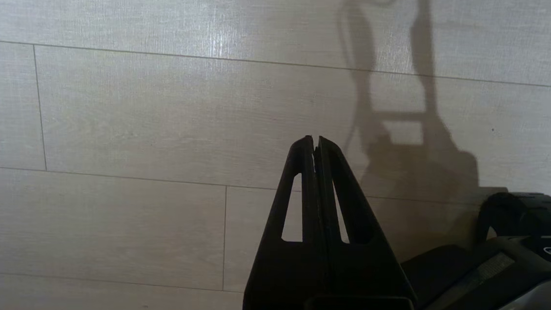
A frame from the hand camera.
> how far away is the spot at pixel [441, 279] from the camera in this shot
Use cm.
35.1 centimetres, roughly.
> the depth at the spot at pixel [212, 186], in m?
The depth is 0.519 metres.
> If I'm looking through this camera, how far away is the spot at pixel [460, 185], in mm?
Depth: 501 millimetres.
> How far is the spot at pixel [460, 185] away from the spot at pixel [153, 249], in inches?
approx 20.7 inches
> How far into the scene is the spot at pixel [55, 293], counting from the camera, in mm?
Somewhere near 582 millimetres.
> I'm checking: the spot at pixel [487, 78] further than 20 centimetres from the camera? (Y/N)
Y
